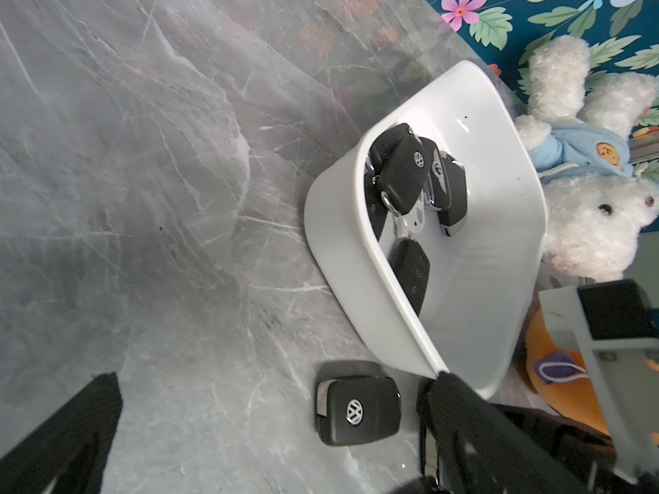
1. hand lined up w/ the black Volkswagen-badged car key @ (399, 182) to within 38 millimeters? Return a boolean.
False
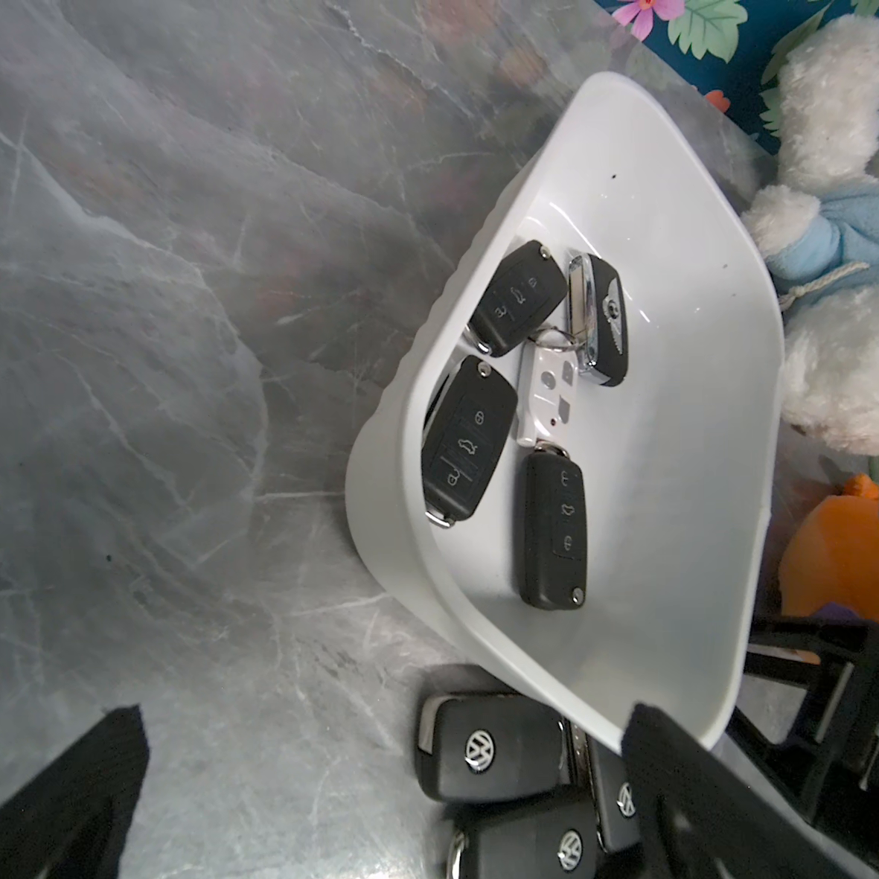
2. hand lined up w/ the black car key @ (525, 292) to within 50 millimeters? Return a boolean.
False
